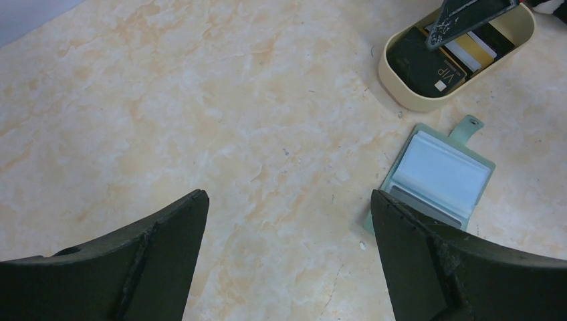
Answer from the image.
- gripper pushed 24 in where it points... still short of the tan tray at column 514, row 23?
- No.
- From the wrist camera, does the tan tray show up left or right of the gripper?
- Right.
